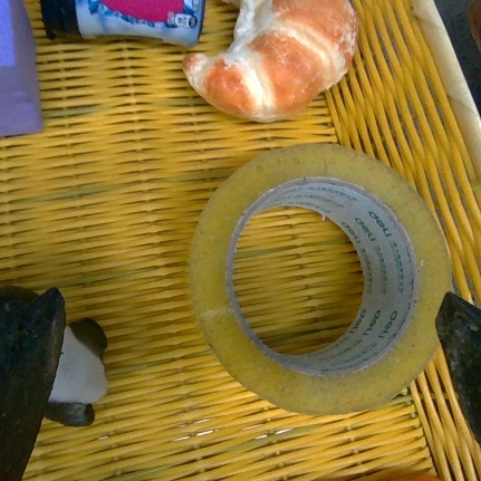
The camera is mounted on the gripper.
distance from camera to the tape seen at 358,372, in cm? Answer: 17.5 centimeters
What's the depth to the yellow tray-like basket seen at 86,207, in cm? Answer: 22.5 centimeters
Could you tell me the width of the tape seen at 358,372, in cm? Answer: 10.9 centimeters
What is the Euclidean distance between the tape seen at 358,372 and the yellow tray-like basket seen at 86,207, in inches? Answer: 5.8 inches
